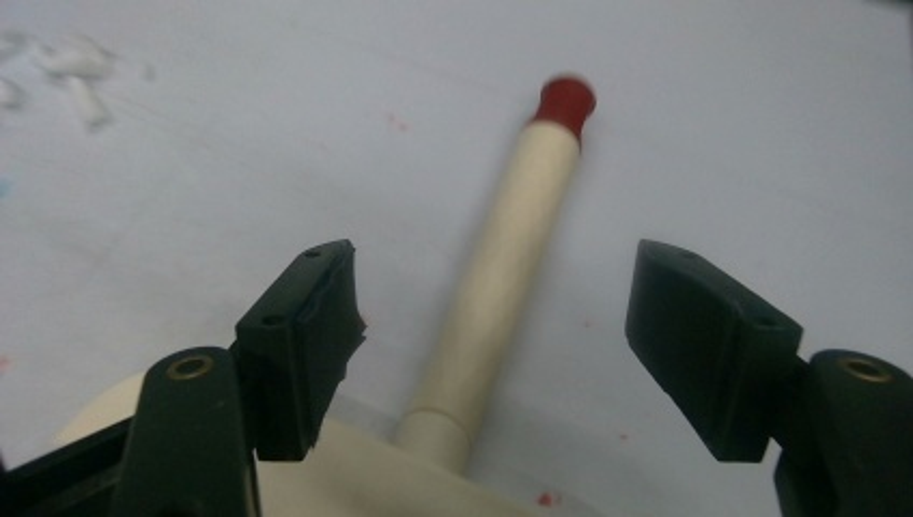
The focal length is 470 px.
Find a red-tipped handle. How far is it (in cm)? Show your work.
Position in the image: (569, 98)
Endpoints: (541, 94), (591, 113)
Span in the image = √((591 - 541)² + (113 - 94)²) = 53 px
Real span ≈ 2.2 cm
Depth = focal length × real span / span in the image = 470 × 2.2 / 53 = 19.5 cm
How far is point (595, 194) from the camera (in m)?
0.185
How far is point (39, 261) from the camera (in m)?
0.147
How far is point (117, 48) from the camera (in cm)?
18.7
